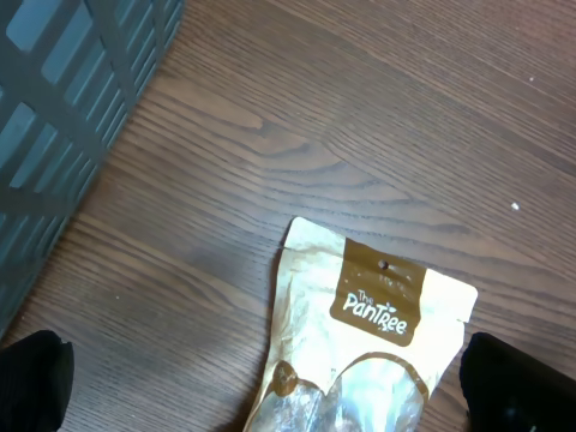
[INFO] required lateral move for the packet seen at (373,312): right
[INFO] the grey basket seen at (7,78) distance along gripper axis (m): 0.048
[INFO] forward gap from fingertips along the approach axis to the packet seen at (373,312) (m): 0.148
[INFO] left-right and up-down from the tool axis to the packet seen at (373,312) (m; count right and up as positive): [0.086, -0.111]
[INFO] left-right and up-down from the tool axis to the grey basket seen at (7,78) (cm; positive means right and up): [-7.1, 5.9]
